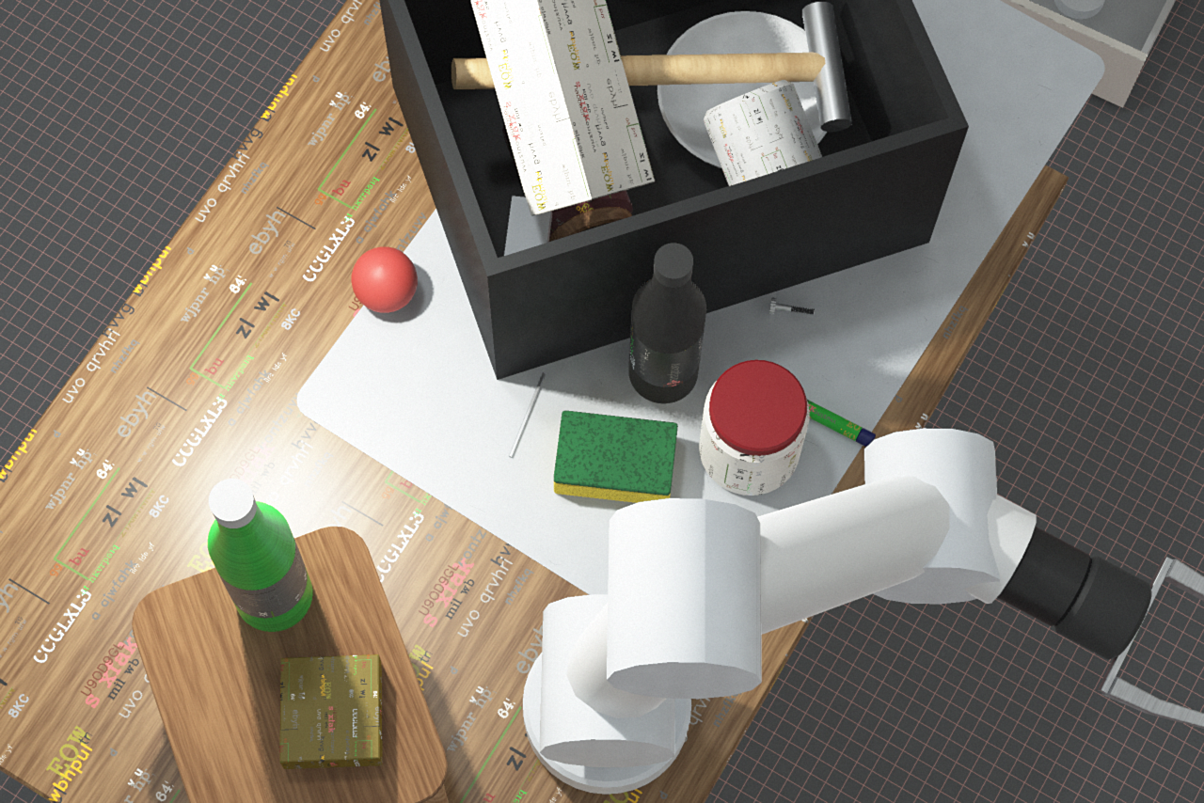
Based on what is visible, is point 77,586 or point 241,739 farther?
point 77,586

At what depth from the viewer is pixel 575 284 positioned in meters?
1.837

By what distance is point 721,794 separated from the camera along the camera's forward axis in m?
2.610

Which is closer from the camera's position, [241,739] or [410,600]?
[241,739]

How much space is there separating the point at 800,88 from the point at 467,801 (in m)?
0.699

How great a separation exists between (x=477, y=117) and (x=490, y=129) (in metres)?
0.017

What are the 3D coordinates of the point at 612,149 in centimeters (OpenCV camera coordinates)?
(0.9, -20.5, 186.1)

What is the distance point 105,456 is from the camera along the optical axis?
6.377ft

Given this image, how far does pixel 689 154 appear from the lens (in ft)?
6.709

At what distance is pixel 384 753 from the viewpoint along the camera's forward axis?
172.1 cm

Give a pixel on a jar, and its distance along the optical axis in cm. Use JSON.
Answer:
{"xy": [753, 427], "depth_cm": 184.0}

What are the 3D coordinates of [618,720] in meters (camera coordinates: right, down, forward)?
(0.012, 0.238, 1.712)

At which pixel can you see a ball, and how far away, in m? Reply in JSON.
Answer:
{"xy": [384, 279], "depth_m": 1.943}

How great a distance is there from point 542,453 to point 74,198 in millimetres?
1141

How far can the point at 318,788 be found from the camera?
1711mm

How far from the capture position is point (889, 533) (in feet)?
5.519

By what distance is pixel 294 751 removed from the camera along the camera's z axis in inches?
66.65

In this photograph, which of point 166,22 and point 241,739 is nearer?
point 241,739

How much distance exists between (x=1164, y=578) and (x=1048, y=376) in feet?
3.320
